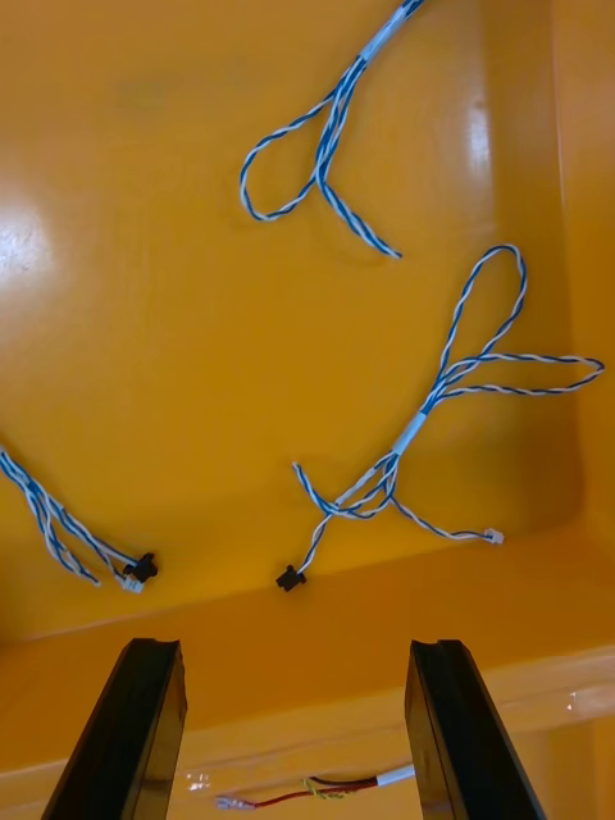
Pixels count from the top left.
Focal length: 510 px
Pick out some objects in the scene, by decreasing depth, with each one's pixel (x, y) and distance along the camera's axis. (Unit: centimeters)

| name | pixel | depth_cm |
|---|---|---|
| red black cable | [341, 788] | 26.1 |
| blue white twisted cable | [373, 492] | 21.3 |
| blue white twisted cable | [45, 509] | 21.0 |
| blue white twisted cable | [340, 98] | 16.9 |

